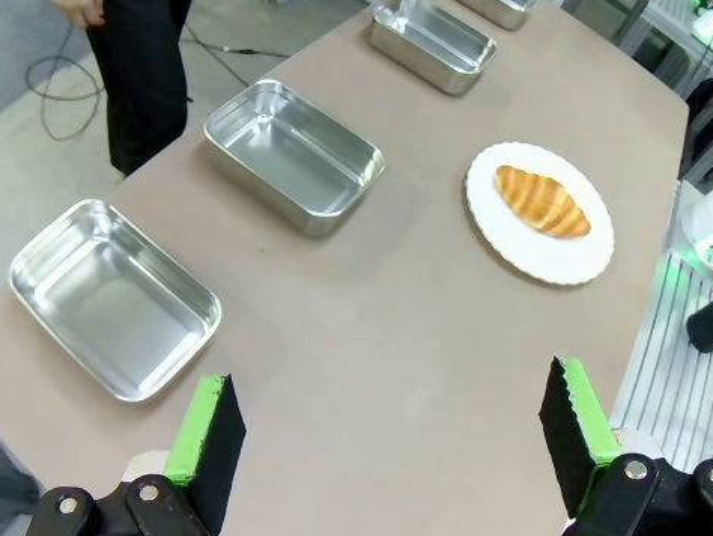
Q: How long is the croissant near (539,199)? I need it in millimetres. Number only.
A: 141
